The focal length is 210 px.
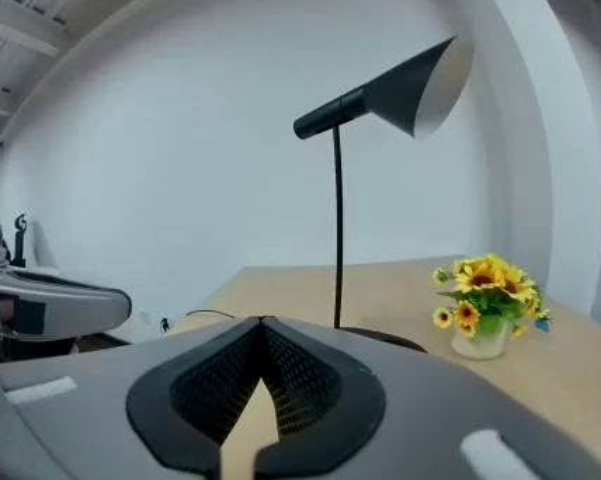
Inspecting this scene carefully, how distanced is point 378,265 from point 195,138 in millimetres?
988

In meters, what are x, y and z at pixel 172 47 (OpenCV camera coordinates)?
(-0.685, -1.092, 0.767)

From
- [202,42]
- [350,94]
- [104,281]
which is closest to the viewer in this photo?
[350,94]

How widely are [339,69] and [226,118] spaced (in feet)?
1.79

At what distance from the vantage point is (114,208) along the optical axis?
97.9cm

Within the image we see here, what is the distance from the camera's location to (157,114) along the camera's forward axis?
846mm

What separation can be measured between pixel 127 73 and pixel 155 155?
2.219 ft

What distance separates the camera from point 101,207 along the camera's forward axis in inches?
38.99

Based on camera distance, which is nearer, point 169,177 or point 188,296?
point 169,177

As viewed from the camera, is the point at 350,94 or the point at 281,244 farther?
the point at 281,244

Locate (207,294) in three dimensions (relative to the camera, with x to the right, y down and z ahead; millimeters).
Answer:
(-466, 286, 1005)

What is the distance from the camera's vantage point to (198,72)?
0.79 metres

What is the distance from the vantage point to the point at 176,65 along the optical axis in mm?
788

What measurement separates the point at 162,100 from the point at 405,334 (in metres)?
1.39

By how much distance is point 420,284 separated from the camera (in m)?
0.64

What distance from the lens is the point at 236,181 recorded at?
2.882 ft

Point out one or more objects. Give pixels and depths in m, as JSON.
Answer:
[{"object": "lamp", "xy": [392, 91], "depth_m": 0.213}]

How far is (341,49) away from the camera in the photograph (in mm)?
728
